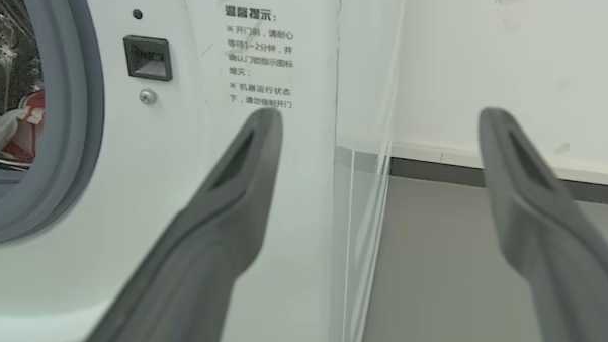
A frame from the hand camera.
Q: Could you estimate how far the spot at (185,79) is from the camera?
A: Approximately 0.260m.
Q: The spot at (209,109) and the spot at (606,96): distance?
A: Somewhere around 0.774m.
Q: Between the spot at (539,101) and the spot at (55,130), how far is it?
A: 0.759m
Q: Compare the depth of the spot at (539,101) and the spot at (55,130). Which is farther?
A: The spot at (539,101), it's more distant.
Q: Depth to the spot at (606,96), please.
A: 0.775m, roughly.
